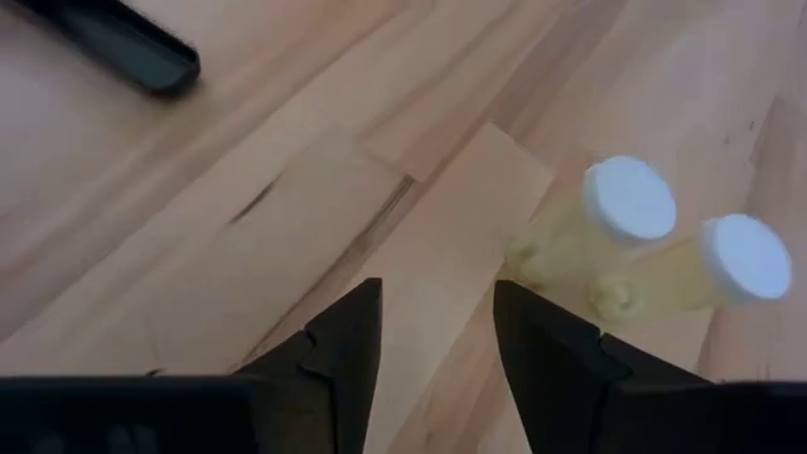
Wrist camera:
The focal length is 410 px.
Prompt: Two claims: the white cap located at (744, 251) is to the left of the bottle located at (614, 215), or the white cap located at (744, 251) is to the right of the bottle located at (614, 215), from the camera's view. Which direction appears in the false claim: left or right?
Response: left

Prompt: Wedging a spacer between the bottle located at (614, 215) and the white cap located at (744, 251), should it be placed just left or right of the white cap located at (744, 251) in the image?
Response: left

